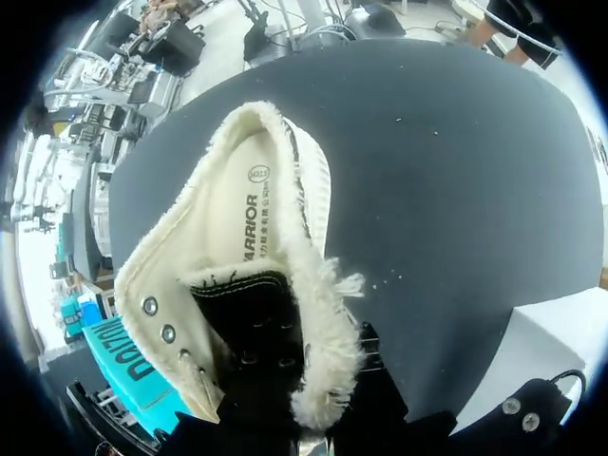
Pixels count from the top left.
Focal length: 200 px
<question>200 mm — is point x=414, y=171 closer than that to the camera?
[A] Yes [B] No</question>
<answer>A</answer>
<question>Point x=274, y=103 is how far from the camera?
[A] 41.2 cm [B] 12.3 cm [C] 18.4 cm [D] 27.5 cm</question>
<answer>C</answer>
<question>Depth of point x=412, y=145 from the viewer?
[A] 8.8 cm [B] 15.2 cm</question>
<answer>B</answer>
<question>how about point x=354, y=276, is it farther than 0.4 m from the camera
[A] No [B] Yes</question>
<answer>A</answer>
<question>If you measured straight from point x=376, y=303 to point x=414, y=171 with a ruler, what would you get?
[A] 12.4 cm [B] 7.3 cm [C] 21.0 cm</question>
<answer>A</answer>
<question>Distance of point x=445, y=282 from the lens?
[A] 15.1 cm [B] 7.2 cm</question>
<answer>A</answer>
